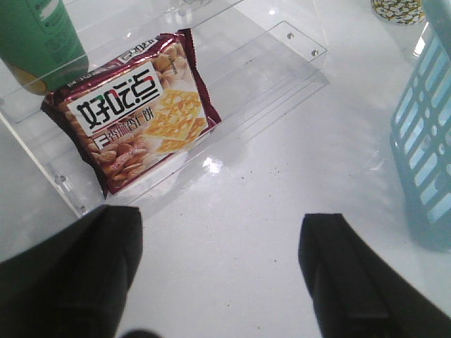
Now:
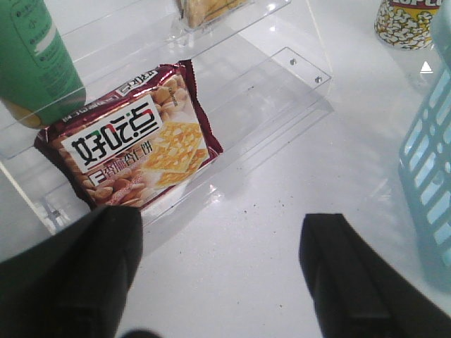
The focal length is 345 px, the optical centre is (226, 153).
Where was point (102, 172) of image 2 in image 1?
[106, 136]
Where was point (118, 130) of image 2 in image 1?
[120, 96]
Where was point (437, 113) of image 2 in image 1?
[426, 80]
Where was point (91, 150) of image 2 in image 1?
[96, 114]
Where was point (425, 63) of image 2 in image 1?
[420, 38]
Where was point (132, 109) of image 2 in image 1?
[134, 75]
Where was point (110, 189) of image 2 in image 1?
[114, 153]
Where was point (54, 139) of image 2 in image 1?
[60, 102]
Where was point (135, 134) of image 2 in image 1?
[137, 100]
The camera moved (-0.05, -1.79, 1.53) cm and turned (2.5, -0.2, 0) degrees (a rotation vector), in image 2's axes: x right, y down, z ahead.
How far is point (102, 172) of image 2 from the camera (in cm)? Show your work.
Match in image 1: (106, 136)
Lens distortion: small
With the camera's turn undone = (106, 136) rotated by (-2.5, 0.2, 0) degrees = (107, 151)
Disparity in y = 151 − 172 = -21 px
Pixels from centre = 151 − 153 = -2 px
Depth = (focal length × move down − pixels from centre × move ahead) ÷ disparity = (345 × (-1.79) − (-2) × 1.53) ÷ (-21) = (-617.55 − (-3.06)) ÷ (-21) = -614.49 ÷ (-21) = 29.3 cm
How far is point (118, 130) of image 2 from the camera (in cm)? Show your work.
Match in image 1: (120, 96)
Lens distortion: small
With the camera's turn undone = (120, 96) rotated by (-2.5, 0.2, 0) degrees = (122, 111)
Disparity in y = 111 − 130 = -19 px
Pixels from centre = 111 − 153 = -42 px
Depth = (focal length × move down − pixels from centre × move ahead) ÷ disparity = (345 × (-1.79) − (-42) × 1.53) ÷ (-19) = (-617.55 − (-64.26)) ÷ (-19) = -553.29 ÷ (-19) = 29.1 cm
